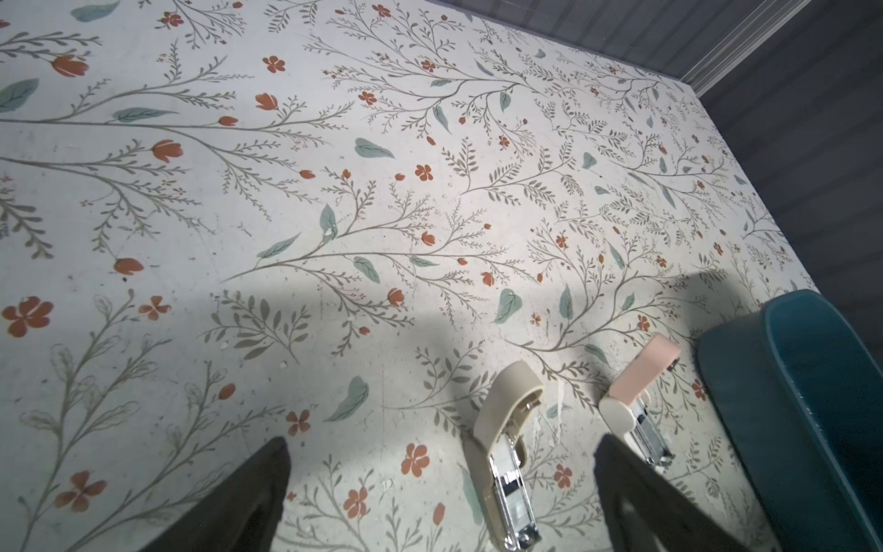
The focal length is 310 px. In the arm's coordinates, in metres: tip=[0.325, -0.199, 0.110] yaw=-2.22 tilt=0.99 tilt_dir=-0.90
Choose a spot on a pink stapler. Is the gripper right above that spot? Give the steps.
Pink stapler: at (623, 403)
Spot straight below the gripper: (378, 451)
Error right in the image ~ 0.167 m
Error up in the image ~ 0.026 m
Image right, in the arm's axes = (cos(yaw), sin(yaw)) = (cos(-2.22), sin(-2.22)) = (-0.605, -0.797)
Image up, in the arm's axes = (-sin(yaw), cos(yaw)) = (0.797, -0.605)
Move = error right * image right + error up * image up = 0.167 * (-0.605, -0.797) + 0.026 * (0.797, -0.605) = (-0.080, -0.149) m
New position = tip + move = (0.325, -0.199) + (-0.080, -0.149) = (0.245, -0.348) m
Length of the move = sqrt((-0.080)**2 + (-0.149)**2) = 0.169 m
Lined up (within 0.02 m)? 0.169 >= 0.02, so no
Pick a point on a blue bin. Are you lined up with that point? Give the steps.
Blue bin: at (798, 395)
Spot straight below the gripper: (378, 451)
Error right in the image ~ 0.298 m
Error up in the image ~ 0.031 m
Image right, in the arm's axes = (cos(yaw), sin(yaw)) = (cos(-2.22), sin(-2.22)) = (-0.605, -0.797)
Image up, in the arm's axes = (-sin(yaw), cos(yaw)) = (0.797, -0.605)
Move = error right * image right + error up * image up = 0.298 * (-0.605, -0.797) + 0.031 * (0.797, -0.605) = (-0.156, -0.256) m
New position = tip + move = (0.325, -0.199) + (-0.156, -0.256) = (0.169, -0.455) m
Length of the move = sqrt((-0.156)**2 + (-0.256)**2) = 0.300 m
Lined up (within 0.02 m)? 0.300 >= 0.02, so no
